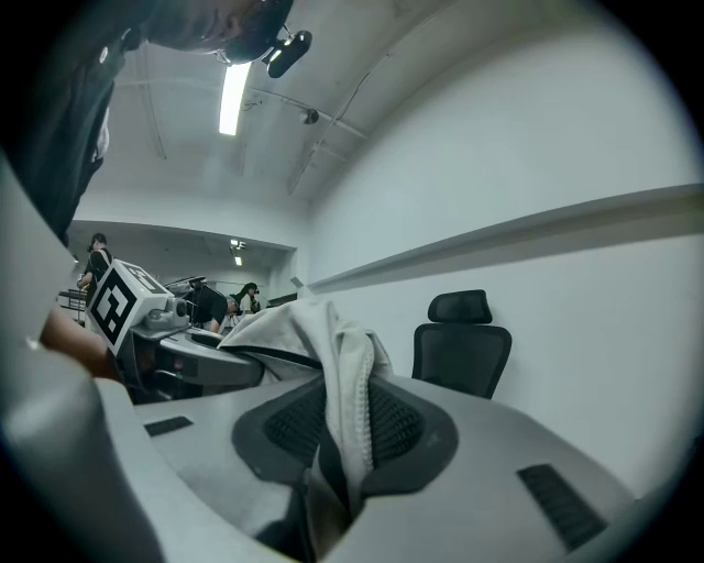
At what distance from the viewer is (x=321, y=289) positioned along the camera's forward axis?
240.2cm

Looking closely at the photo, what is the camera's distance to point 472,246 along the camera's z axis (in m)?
0.820

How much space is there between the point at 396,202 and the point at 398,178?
0.701ft

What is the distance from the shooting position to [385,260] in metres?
1.250

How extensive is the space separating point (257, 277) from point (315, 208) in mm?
3462

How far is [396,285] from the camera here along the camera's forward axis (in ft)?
4.165

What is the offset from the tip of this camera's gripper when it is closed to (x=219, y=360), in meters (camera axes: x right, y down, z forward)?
(-0.105, 0.013, 0.004)

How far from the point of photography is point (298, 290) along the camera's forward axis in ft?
9.074

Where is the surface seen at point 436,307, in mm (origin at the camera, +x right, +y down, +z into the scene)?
(465, 141, 867)

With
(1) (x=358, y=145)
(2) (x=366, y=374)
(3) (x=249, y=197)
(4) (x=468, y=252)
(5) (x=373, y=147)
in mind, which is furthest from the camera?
(3) (x=249, y=197)

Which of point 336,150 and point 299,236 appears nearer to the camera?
point 336,150

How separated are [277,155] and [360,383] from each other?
2.868m

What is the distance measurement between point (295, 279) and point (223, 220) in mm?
1445

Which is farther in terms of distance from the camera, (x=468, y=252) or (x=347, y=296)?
(x=347, y=296)

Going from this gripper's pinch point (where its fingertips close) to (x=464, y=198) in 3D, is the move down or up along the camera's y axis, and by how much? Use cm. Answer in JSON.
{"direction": "up", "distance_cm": 49.6}

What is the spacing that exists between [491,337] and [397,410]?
2.661 feet

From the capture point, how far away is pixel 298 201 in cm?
275.5

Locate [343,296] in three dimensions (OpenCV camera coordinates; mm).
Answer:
(-103, 161, 1883)

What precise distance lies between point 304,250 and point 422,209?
215.0cm

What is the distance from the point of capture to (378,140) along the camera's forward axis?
1.396 m

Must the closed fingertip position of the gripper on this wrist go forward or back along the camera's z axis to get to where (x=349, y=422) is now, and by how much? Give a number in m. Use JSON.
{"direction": "back", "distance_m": 0.020}

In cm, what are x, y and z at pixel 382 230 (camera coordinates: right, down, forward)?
(22.9, -40.4, 125.2)

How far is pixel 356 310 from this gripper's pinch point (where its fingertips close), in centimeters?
156.7

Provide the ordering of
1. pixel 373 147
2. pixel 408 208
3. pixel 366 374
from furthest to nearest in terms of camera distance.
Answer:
1. pixel 373 147
2. pixel 408 208
3. pixel 366 374

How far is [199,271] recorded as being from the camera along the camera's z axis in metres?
3.835

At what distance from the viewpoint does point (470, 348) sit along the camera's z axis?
0.668 meters
